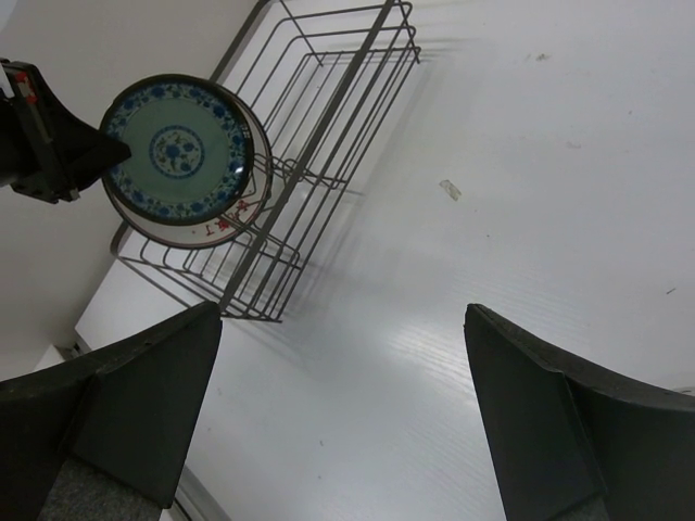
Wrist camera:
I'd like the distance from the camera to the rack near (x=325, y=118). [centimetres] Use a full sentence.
The camera sees the rack near (x=325, y=118) at a depth of 41.5cm.

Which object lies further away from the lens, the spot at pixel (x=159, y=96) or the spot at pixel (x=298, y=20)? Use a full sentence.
Ranking the spot at pixel (x=159, y=96) and the spot at pixel (x=298, y=20) by depth, the farther comes out as the spot at pixel (x=298, y=20).

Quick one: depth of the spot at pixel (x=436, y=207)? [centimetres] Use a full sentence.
The spot at pixel (x=436, y=207) is at a depth of 42.6cm.

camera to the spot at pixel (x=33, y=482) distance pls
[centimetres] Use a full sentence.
The spot at pixel (x=33, y=482) sits 6.6cm from the camera.

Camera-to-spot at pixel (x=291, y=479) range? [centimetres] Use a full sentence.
The distance from the camera to the spot at pixel (x=291, y=479) is 39.0cm.

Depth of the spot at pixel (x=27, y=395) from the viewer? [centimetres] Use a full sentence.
The spot at pixel (x=27, y=395) is at a depth of 6.8cm.

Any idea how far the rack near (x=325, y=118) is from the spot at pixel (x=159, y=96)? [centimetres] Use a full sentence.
distance from the rack near (x=325, y=118) to the spot at pixel (x=159, y=96) is roughly 16.4cm

